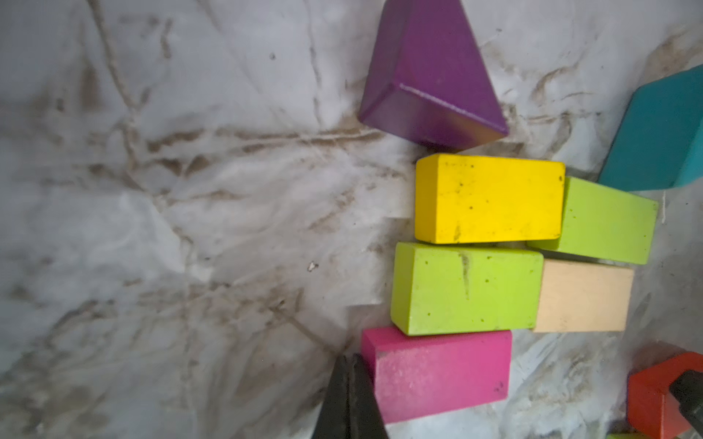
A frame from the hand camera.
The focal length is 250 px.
[INFO] measured depth of point (x=529, y=58): 11.0 centimetres
[INFO] distance between point (x=254, y=181) and point (x=375, y=361): 7.1 centimetres
[INFO] sensor-to-point (x=254, y=181) distance: 8.4 centimetres
[INFO] measured depth of point (x=525, y=190): 9.6 centimetres
